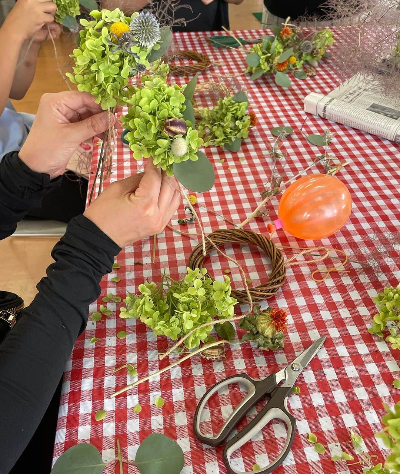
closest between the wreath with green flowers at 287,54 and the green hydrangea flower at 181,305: green hydrangea flower
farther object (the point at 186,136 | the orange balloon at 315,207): orange balloon at 315,207
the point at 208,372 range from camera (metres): 0.677
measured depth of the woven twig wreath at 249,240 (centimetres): 79.1
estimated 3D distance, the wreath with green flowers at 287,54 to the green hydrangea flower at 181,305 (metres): 0.605
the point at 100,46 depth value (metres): 0.635
